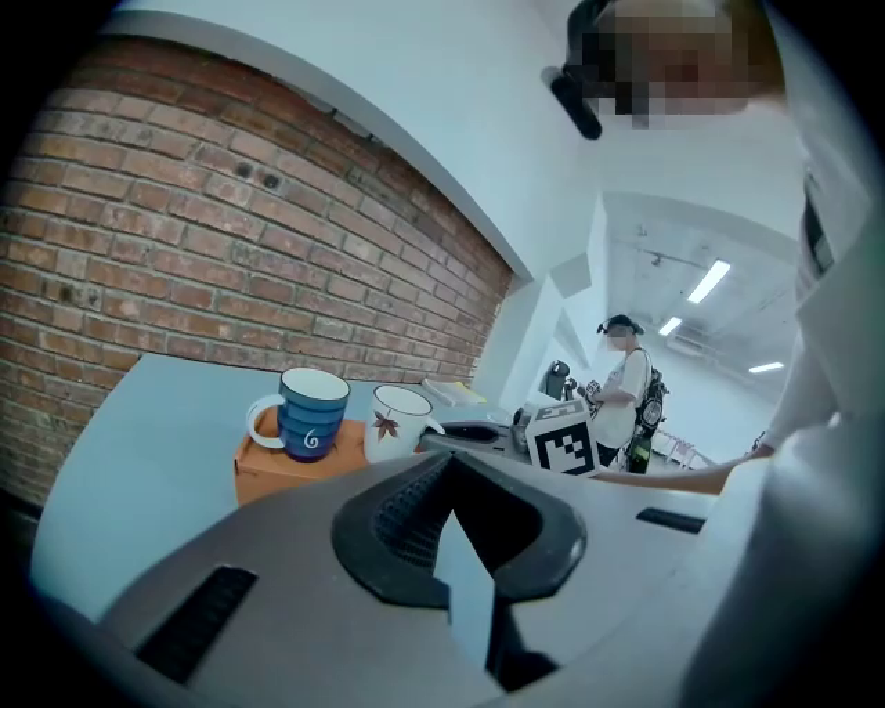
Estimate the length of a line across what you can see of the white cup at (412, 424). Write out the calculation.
True size ~ 8.6 cm
Opposite edges: (367, 424), (439, 424)
Size in pixels = 439 - 367 = 72 px
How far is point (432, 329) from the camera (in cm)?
81.0
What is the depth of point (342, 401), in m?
0.199
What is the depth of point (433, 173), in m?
0.480
